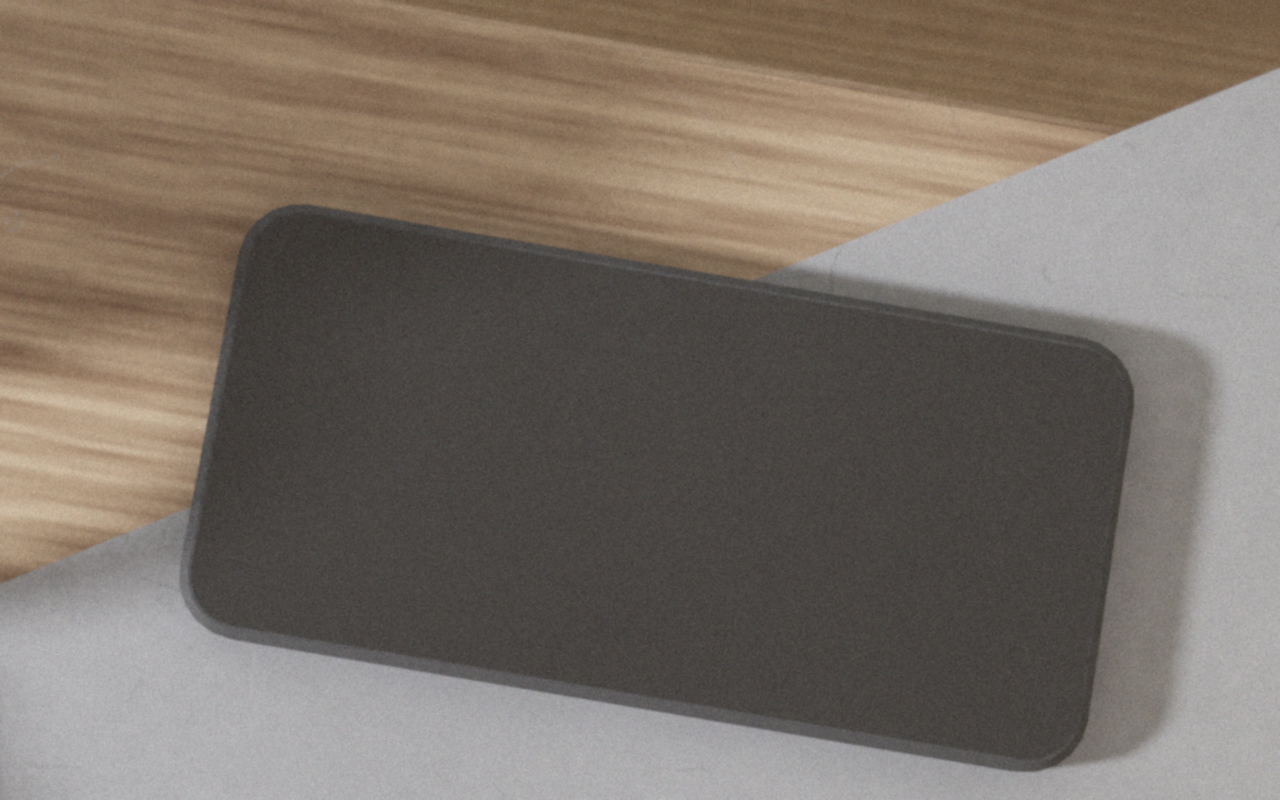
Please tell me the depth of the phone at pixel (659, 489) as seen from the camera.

roughly 19.0 in

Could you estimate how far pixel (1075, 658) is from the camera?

roughly 18.9 in

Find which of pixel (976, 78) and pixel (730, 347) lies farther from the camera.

pixel (976, 78)

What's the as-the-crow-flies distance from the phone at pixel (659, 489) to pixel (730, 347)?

roughly 1.0 in

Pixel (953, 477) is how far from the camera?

roughly 19.0 in

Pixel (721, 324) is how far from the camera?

roughly 19.1 in

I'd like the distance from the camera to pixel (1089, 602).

roughly 19.0 in

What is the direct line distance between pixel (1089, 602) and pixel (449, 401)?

roughly 4.3 in

